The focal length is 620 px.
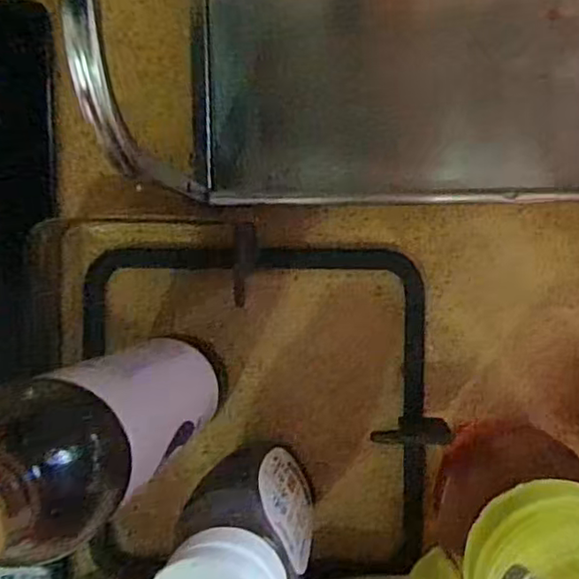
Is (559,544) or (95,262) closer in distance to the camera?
(559,544)

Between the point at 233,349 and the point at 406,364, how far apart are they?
4.25 inches

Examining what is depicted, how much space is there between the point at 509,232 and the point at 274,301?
0.153 meters

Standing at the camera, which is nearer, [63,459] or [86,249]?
[63,459]

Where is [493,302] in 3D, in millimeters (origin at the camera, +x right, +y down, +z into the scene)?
(127, 8, 373)

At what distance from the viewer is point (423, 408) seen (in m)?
0.377

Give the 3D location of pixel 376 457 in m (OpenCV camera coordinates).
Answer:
(0.055, 0.106, 0.383)

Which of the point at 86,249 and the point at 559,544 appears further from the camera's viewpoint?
the point at 86,249

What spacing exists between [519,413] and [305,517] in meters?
0.148

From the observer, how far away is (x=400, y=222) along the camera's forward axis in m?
0.377

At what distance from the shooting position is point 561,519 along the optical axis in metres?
0.236

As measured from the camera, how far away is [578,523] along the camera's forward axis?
0.234 m

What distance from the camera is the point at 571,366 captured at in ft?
1.211

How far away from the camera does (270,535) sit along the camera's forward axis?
0.913 ft

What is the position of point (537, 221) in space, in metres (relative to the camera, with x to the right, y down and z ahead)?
(0.153, -0.042, 0.366)

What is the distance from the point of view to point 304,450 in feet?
1.282

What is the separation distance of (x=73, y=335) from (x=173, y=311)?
61mm

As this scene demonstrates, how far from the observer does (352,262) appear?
1.262 ft

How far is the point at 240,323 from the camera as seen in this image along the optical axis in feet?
1.295

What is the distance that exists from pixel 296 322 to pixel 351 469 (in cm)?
10.0

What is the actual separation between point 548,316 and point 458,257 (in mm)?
67
